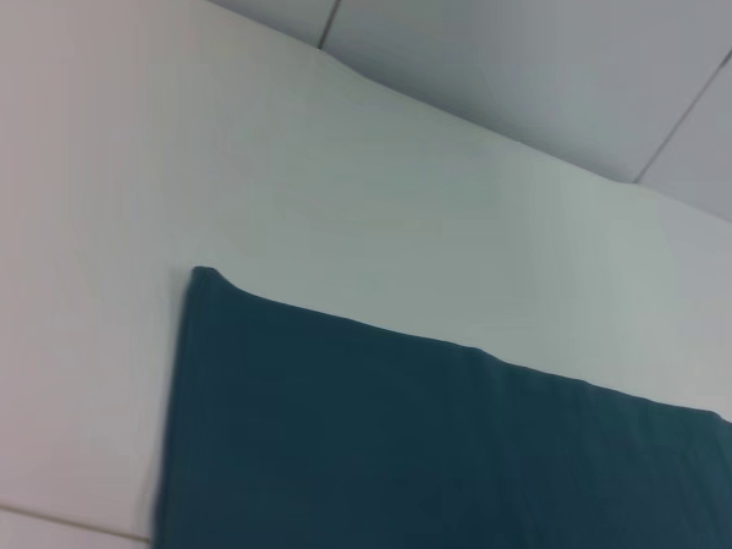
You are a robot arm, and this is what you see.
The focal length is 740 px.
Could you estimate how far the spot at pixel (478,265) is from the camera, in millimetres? 559
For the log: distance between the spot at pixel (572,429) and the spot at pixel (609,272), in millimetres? 235
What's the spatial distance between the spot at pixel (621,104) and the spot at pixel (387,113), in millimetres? 257
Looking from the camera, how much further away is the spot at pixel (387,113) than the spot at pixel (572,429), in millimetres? 267
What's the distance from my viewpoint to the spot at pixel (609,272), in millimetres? 646
